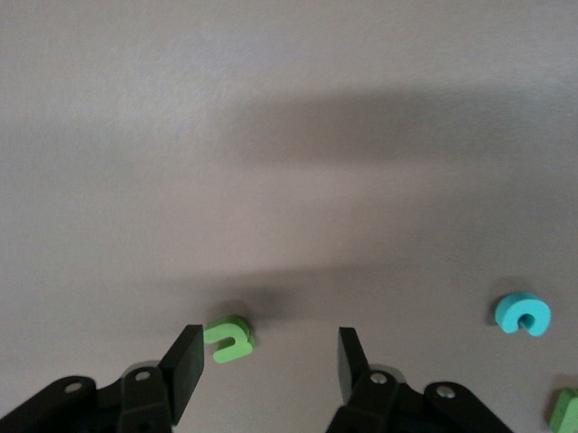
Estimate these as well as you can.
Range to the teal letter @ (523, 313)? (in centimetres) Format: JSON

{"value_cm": 18.2}

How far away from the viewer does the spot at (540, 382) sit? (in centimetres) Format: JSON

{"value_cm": 20.9}

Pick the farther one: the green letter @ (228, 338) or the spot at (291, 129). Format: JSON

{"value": "green letter @ (228, 338)"}

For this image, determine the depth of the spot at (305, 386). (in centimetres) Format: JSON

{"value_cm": 21.3}

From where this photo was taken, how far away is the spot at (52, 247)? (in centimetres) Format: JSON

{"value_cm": 19.0}

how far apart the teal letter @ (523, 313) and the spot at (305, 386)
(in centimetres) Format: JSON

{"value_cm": 12.9}

